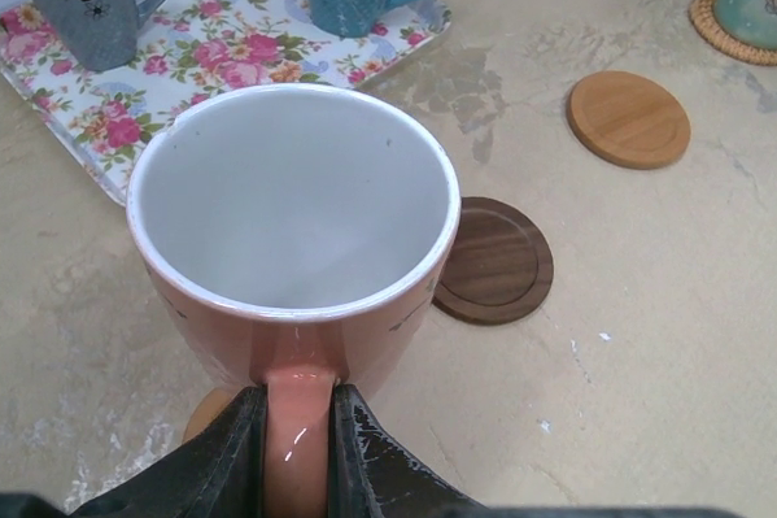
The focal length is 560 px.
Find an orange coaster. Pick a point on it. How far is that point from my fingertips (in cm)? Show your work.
Where the fingertips would meet: at (301, 400), depth: about 14.8 cm
Orange coaster: at (627, 117), depth: about 40.4 cm
Forward = object depth - fingertip depth = 40.4 - 14.8 = 25.6 cm
Right of the fingertips: about 22.4 cm
Down from the fingertips: about -16.2 cm
Total distance = sqrt(forward^2 + right^2 + down^2) = sqrt(25.6^2 + 22.4^2 + (-16.2)^2) = 37.7 cm
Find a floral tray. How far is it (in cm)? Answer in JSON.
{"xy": [228, 39], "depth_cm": 41.6}
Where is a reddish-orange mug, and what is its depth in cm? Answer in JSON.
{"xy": [293, 195], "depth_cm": 17.5}
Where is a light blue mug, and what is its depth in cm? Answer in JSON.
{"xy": [356, 17], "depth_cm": 40.8}
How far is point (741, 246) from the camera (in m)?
0.367
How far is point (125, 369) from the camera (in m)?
0.305
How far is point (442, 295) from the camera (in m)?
0.329
